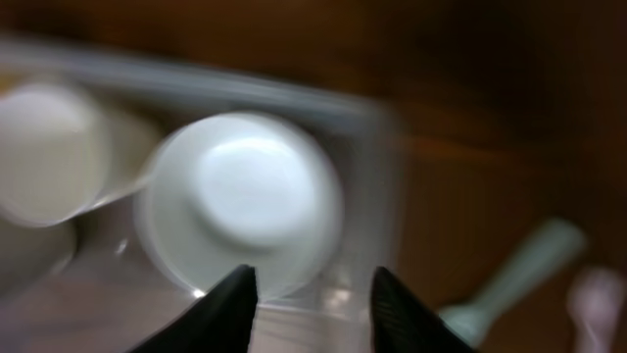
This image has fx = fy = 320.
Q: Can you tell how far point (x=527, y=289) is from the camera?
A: 10.8 inches
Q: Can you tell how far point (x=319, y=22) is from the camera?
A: 10.2 inches
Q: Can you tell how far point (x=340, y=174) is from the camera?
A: 10.6 inches
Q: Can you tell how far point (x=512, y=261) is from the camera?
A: 10.7 inches
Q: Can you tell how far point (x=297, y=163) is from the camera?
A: 10.1 inches
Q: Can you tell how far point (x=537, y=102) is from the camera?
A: 10.3 inches
